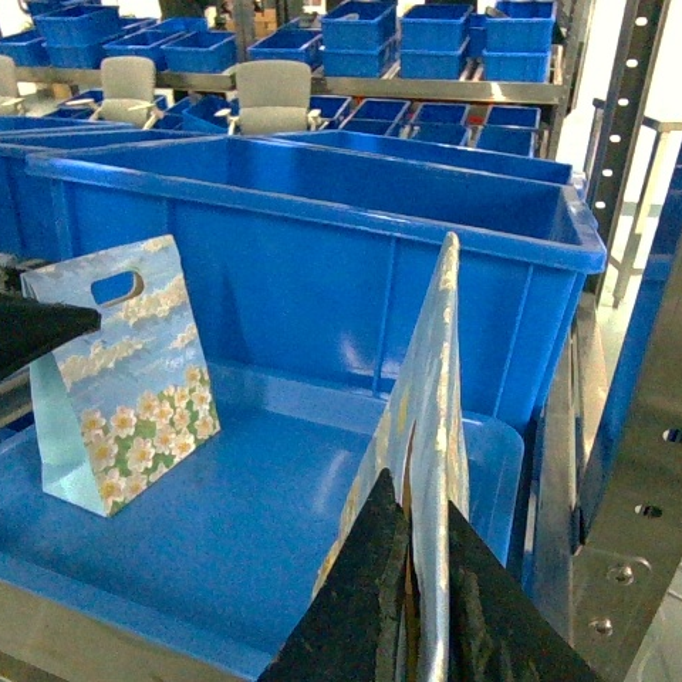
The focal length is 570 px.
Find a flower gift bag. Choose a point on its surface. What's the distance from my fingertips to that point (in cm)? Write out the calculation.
Where the fingertips would meet: pixel (405, 481), depth ≈ 10.1 cm
Flower gift bag: pixel (124, 377), depth ≈ 35.9 cm
Ahead = object depth − fingertip depth = 35.9 − 10.1 = 25.8 cm
Right of the fingertips ≈ -15.4 cm
Down from the fingertips ≈ -0.7 cm
Total distance = √(ahead² + right² + down²) = √(25.8² + (-15.4)² + (-0.7)²) = 30.1 cm
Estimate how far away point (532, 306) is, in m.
0.410
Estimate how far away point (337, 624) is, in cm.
6.5
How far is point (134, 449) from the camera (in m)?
0.367
